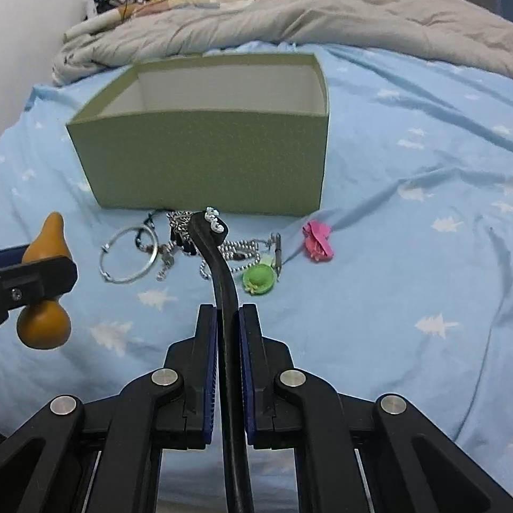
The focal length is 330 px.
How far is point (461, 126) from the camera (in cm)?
39.0
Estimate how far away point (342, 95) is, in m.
0.48
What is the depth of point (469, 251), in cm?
24.2
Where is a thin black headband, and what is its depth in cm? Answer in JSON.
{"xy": [223, 284], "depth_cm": 13.1}
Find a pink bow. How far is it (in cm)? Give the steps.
Location: (317, 240)
Edge pixels: (314, 218), (319, 262)
Apparent size = √((319 − 314)² + (262 − 218)²) = 44 px
Real size ≈ 3.8 cm
Depth = focal length × real size / apparent size = 330 × 3.8 / 44 = 28.5 cm
